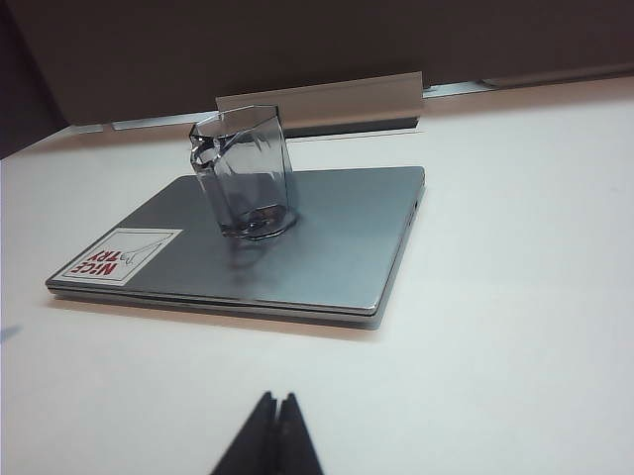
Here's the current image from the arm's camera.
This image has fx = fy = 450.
> Reading the image from its right edge, does the laptop @ (327, 272) come later than the white sticker @ (111, 262)? Format: JSON
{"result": "no"}
> Which half of the picture (left or right) would you mask so that the white sticker @ (111, 262) stays visible? Format: JSON
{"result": "right"}
